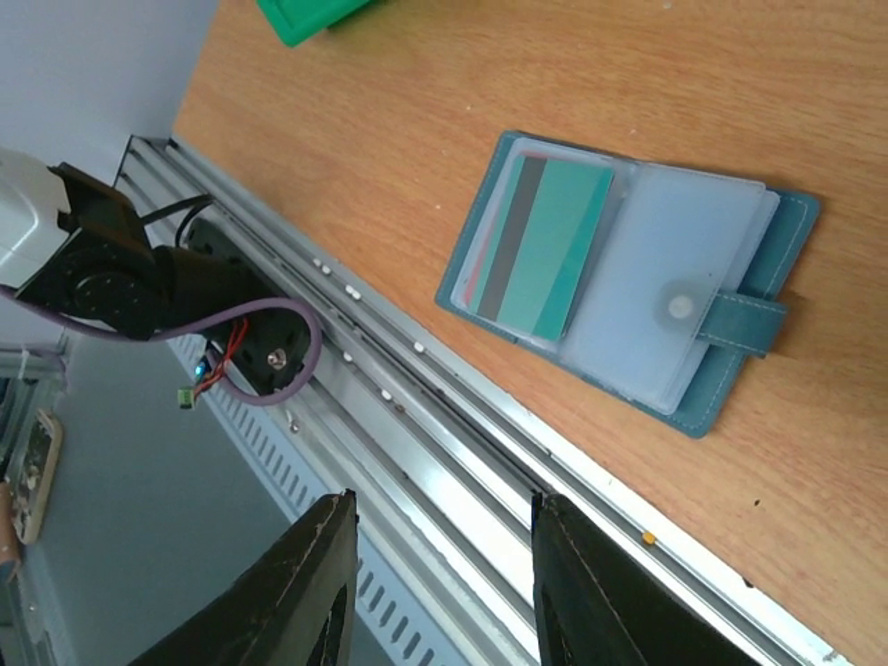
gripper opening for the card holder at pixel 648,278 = 0.097m
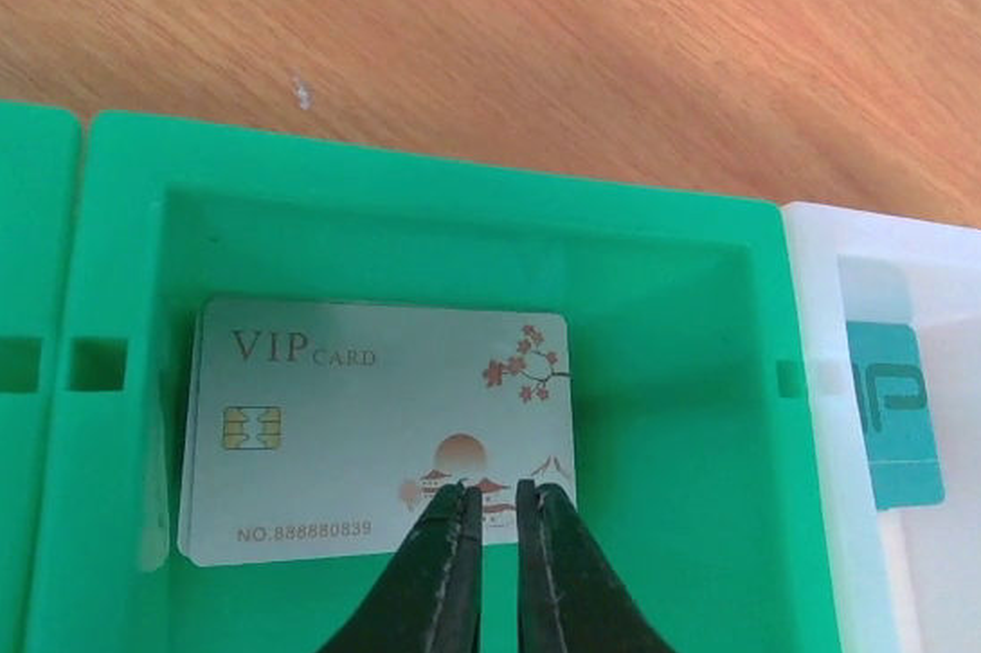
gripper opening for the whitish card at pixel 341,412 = 0.053m
